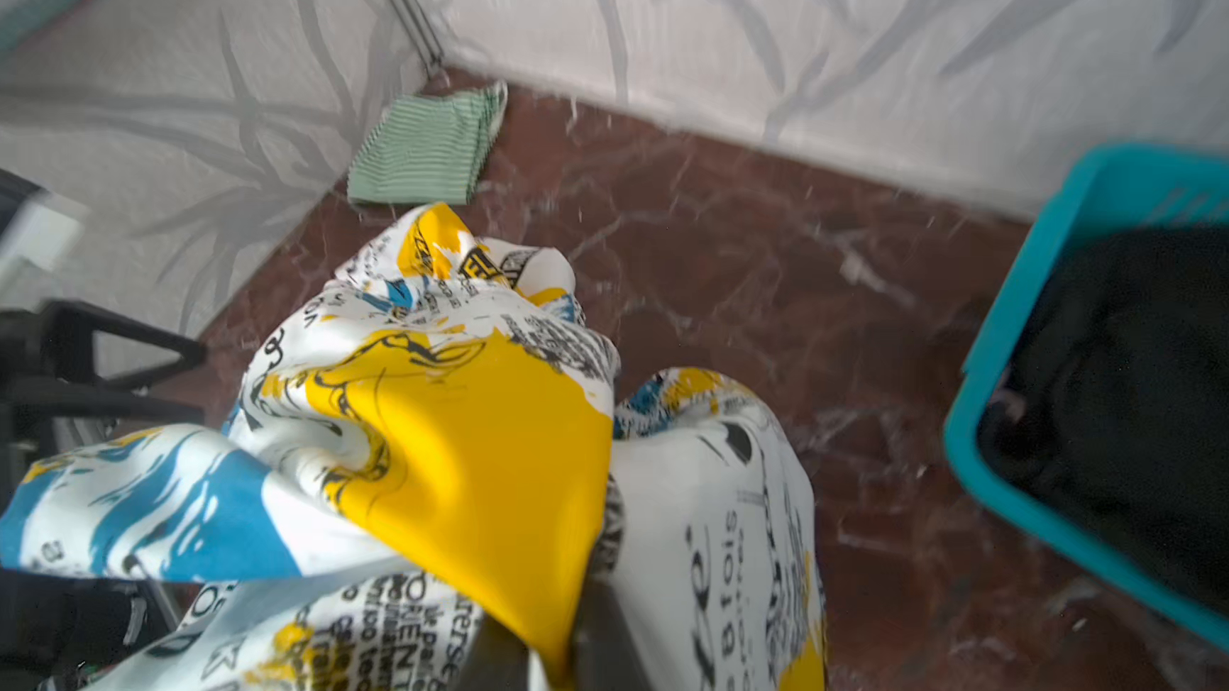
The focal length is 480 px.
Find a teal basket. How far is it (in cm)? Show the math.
Location: (1031, 320)
Edges: (1093, 153), (1093, 572)
Size in the image = 572 - 153 = 419 px
True size: about 25.0 cm
Distance from the camera = focal length * true size / size in the image = 480 * 25.0 / 419 = 28.6 cm
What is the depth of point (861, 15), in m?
0.42
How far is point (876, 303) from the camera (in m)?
0.42
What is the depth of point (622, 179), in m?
0.58
